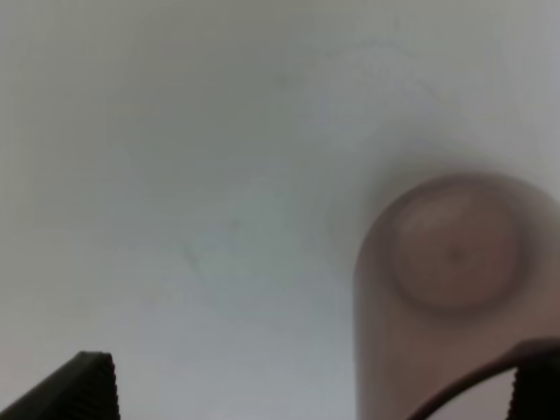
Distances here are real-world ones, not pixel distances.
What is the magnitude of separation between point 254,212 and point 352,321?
5.6cm

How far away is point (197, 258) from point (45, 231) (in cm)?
5.7

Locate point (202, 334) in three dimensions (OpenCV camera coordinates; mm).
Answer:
(-30, 48, 236)

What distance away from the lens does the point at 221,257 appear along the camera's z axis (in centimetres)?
22.2

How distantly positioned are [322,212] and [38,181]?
101mm

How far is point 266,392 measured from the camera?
0.243m

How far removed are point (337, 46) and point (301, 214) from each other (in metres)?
0.057

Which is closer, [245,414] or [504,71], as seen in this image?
[504,71]

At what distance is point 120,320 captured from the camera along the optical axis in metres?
0.239

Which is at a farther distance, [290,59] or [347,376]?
[347,376]

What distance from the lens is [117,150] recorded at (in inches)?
8.31

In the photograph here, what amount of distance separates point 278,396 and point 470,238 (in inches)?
3.93

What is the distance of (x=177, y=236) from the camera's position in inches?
8.70

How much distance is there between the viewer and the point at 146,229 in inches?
8.72

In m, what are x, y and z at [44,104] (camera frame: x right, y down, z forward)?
(-0.078, -0.035, 0.208)

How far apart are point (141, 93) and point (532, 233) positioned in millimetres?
135

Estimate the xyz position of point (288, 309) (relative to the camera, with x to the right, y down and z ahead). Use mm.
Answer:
(3, 37, 228)

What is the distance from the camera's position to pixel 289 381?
240mm

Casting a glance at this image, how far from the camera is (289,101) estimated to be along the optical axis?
198 millimetres

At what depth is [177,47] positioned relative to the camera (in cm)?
19.5

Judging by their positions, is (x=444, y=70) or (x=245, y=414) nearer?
(x=444, y=70)
